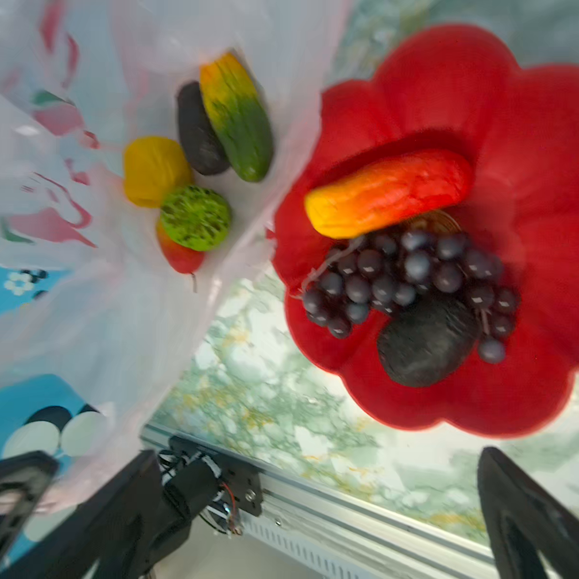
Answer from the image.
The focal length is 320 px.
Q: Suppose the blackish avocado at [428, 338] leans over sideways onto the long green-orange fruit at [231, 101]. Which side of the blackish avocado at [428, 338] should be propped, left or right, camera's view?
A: left
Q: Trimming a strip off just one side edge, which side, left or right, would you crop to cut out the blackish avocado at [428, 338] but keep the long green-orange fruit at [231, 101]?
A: right
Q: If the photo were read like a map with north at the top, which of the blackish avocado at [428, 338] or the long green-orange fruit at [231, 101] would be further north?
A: the long green-orange fruit
